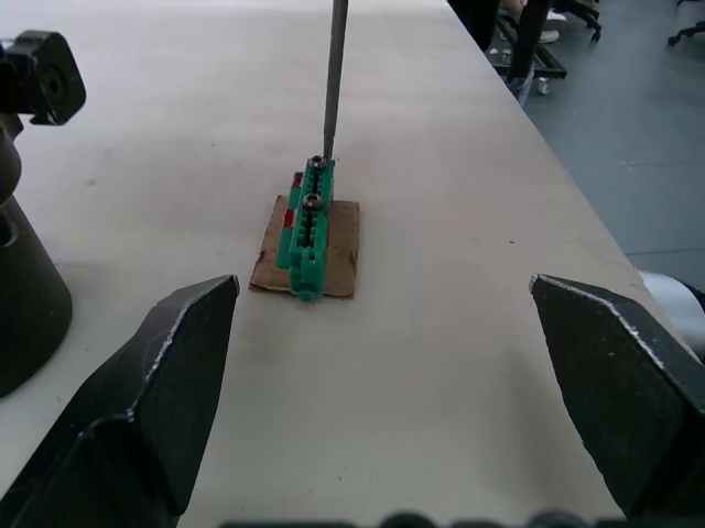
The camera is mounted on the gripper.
From the camera's point of view, is the surface at <77, 157> or the surface at <257, 281> farther away?
Answer:
the surface at <77, 157>
Say how much deeper the surface at <491, 232> sits than the surface at <87, 355>. (Unit: cm)
Answer:
4.0 centimeters
Which is farther from the spot the photo was taken from, the surface at <25, 469> or the surface at <313, 188>?
Answer:
the surface at <313, 188>
Checking: how far is the surface at <152, 168> from my camera right now in cm?
Answer:
16.0 centimeters
How far apart are the surface at <25, 469> and the surface at <257, 281> in real space, point to point in cm?
Answer:
7.3 centimeters
Work out how far the surface at <77, 157> is from the surface at <313, 188>. (Unit: cm)
Answer:
9.6 centimeters
